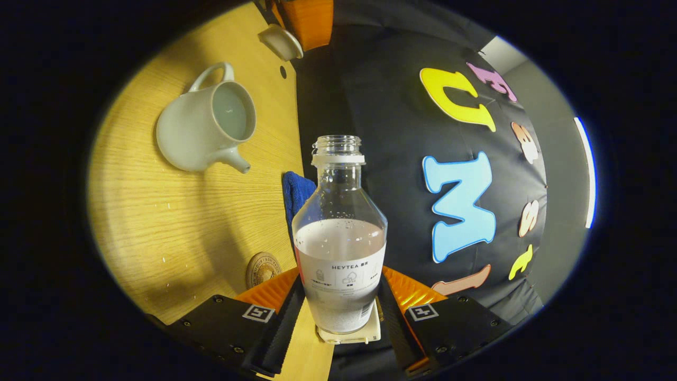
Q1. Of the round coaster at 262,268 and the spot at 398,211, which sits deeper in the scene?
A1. spot at 398,211

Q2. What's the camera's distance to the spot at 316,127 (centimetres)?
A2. 46.3

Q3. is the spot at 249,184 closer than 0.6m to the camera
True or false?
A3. true

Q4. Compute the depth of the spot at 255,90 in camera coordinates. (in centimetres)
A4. 26.7

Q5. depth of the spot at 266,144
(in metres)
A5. 0.328

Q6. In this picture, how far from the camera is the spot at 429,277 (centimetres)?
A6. 44.9

